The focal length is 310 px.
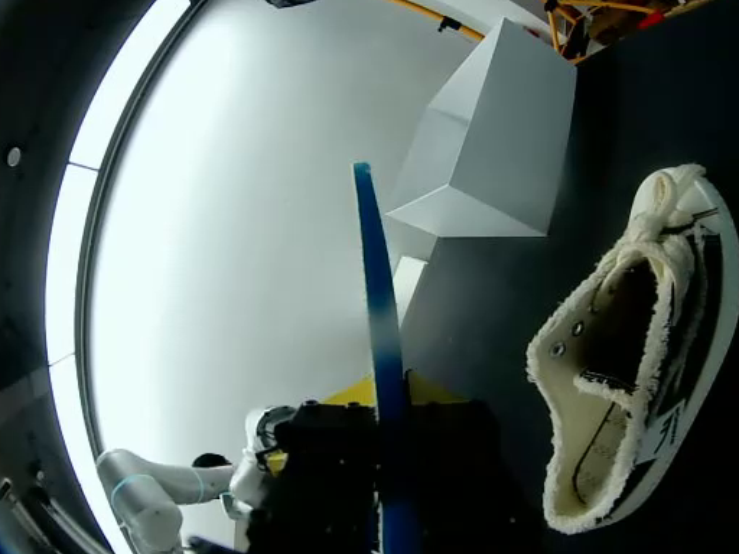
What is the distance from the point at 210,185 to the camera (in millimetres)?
1449

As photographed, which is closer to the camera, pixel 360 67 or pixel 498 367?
pixel 498 367

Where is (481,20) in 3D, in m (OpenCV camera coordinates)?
(0.752, -1.840, 1.482)

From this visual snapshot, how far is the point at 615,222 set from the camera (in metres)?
0.212

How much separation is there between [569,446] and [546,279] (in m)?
0.199

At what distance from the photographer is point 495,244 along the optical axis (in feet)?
1.423

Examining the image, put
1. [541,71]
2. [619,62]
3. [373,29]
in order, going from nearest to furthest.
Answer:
[619,62]
[541,71]
[373,29]

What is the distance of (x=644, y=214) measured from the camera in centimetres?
11.6

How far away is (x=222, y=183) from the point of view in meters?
1.456

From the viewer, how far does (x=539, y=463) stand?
0.208m

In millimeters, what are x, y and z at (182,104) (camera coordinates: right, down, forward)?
(-1164, -1014, 1360)

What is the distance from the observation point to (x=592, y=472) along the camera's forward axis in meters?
0.141

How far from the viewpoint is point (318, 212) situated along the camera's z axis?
5.024 feet

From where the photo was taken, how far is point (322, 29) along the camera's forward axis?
1378 millimetres

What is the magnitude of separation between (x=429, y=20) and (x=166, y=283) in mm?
2276

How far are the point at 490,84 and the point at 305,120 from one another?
55.56 inches

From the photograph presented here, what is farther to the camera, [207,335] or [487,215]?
[207,335]

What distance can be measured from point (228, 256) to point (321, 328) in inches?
24.89

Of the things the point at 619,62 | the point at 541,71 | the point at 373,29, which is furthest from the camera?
the point at 373,29

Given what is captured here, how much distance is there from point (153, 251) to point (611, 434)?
1955 millimetres

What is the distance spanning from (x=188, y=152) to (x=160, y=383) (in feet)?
4.575

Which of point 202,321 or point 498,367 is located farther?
point 202,321

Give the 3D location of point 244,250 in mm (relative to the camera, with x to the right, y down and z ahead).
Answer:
(-664, -136, 1511)
